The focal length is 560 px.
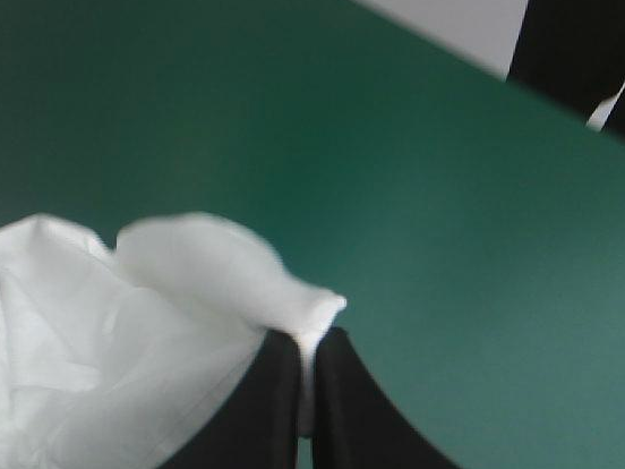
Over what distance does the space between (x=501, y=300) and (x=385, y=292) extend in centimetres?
9.7

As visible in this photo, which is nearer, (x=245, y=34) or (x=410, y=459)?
(x=410, y=459)

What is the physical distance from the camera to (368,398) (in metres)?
0.090

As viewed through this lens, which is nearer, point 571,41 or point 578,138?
point 578,138

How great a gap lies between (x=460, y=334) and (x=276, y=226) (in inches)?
7.05

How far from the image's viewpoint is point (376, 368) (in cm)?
44.4

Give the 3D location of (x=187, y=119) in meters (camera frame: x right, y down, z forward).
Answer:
(-0.121, -0.112, 0.538)

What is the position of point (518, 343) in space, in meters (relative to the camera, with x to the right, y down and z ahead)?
(0.166, 0.088, 0.461)

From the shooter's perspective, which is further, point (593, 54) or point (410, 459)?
point (593, 54)

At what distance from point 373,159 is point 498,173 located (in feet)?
0.392

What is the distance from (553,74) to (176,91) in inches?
21.34

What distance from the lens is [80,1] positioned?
23.54 inches

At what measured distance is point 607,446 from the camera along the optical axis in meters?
0.429

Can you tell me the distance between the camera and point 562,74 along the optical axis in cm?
78.6

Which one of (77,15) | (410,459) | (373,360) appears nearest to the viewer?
(410,459)

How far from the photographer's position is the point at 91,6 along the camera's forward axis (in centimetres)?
59.6

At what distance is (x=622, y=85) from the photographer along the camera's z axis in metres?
0.755

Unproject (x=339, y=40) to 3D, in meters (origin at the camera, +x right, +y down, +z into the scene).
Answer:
(0.029, -0.209, 0.599)

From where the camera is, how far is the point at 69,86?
545mm

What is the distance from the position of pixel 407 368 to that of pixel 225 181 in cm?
22.7

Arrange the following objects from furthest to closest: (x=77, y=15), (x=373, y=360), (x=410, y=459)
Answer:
(x=77, y=15)
(x=373, y=360)
(x=410, y=459)

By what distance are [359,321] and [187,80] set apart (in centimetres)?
29.6

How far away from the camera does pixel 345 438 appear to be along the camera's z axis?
7.8 cm
